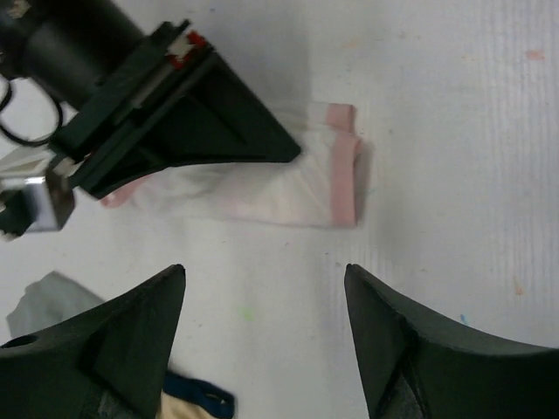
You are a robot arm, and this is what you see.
Input: Which way, right or left, must a person slide the grey cloth at column 55, row 298 in this image to put it in line with the gripper?
Output: right
Input: For the fabric at column 309, row 191 to end up at the grey cloth at column 55, row 298, does it shift right or left?
Output: left
Input: When the fabric at column 309, row 191 is moved over to the grey cloth at column 55, row 298, does it end up farther from the camera or closer to it?
Output: farther
Input: Taking the grey cloth at column 55, row 298 as the starting point, is the fabric at column 309, row 191 up or down in the frame?
Output: up
